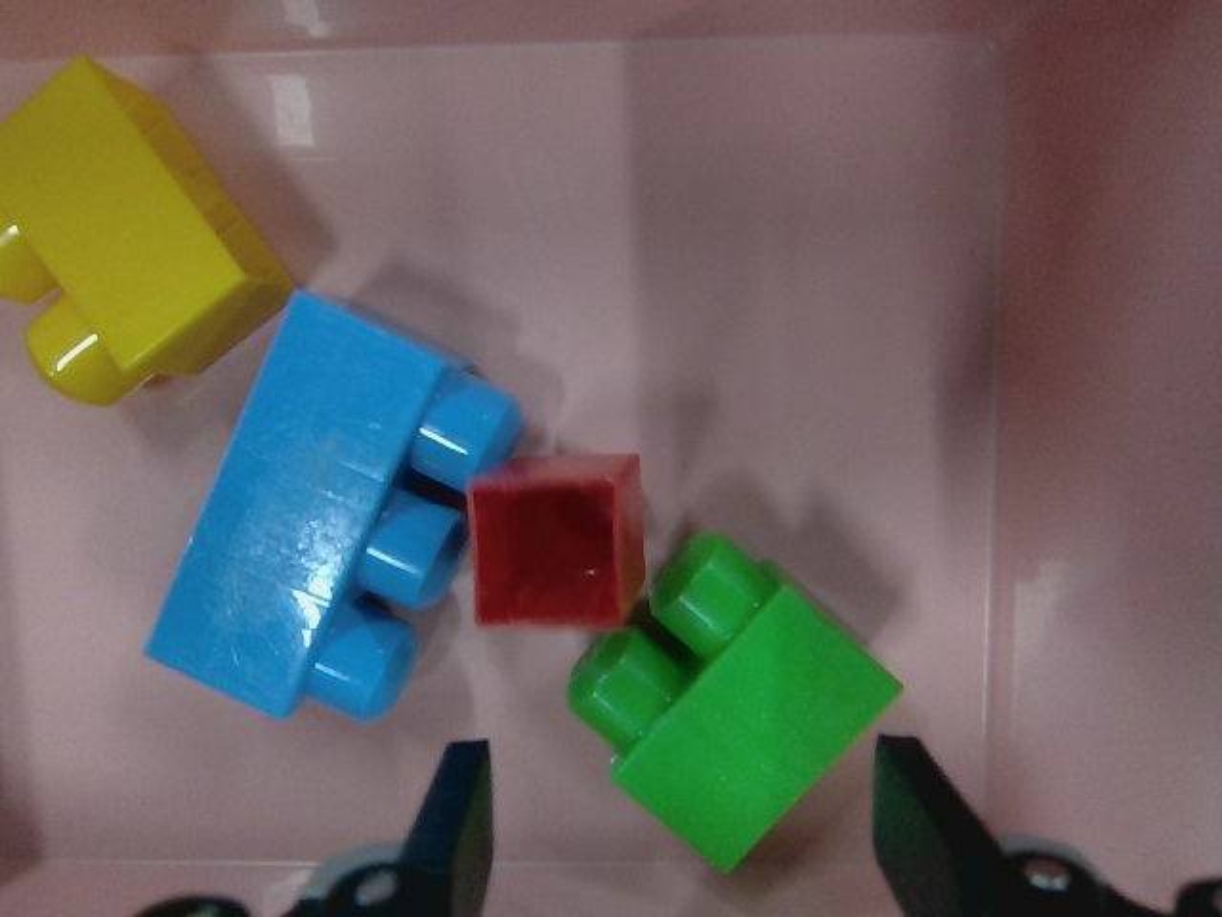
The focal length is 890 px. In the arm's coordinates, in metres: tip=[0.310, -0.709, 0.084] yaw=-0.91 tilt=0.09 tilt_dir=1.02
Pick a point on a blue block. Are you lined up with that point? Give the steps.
Blue block: pixel (312, 530)
Where the gripper would land: (672, 697)
Offset right in the image ≈ -0.081 m
Offset up in the image ≈ 0.042 m
Image right, in the arm's axes = (cos(yaw), sin(yaw)) = (cos(-0.91), sin(-0.91)) = (0.614, -0.790)
Image up, in the arm's axes = (-sin(yaw), cos(yaw)) = (0.790, 0.614)
Move = offset right × image right + offset up × image up = -0.081 × (0.614, -0.790) + 0.042 × (0.790, 0.614) = (-0.017, 0.090) m
Target = tip + move = (0.310, -0.709) + (-0.017, 0.090) = (0.293, -0.619) m
Length of the move = √((-0.017)² + 0.090²) = 0.092 m
Lined up (within 0.02 m)? 0.092 ≥ 0.02, so no
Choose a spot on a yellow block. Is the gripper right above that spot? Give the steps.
Yellow block: pixel (117, 218)
Where the gripper would land: (672, 697)
Offset right in the image ≈ -0.125 m
Offset up in the image ≈ 0.115 m
Image right, in the arm's axes = (cos(yaw), sin(yaw)) = (cos(-0.91), sin(-0.91)) = (0.614, -0.790)
Image up, in the arm's axes = (-sin(yaw), cos(yaw)) = (0.790, 0.614)
Move = offset right × image right + offset up × image up = -0.125 × (0.614, -0.790) + 0.115 × (0.790, 0.614) = (0.014, 0.169) m
Target = tip + move = (0.310, -0.709) + (0.014, 0.169) = (0.324, -0.540) m
Length of the move = √(0.014² + 0.169²) = 0.170 m
Lined up (within 0.02 m)? 0.170 ≥ 0.02, so no
